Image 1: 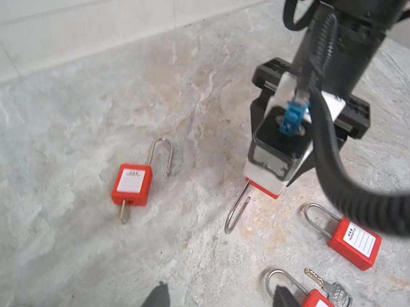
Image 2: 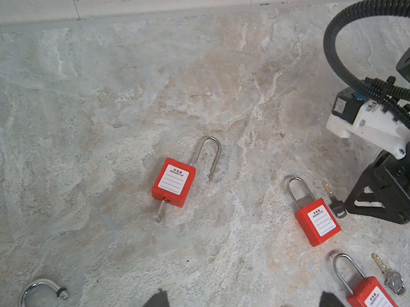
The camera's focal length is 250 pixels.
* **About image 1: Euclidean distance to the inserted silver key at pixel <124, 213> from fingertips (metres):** 0.235
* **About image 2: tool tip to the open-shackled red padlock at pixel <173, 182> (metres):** 0.223
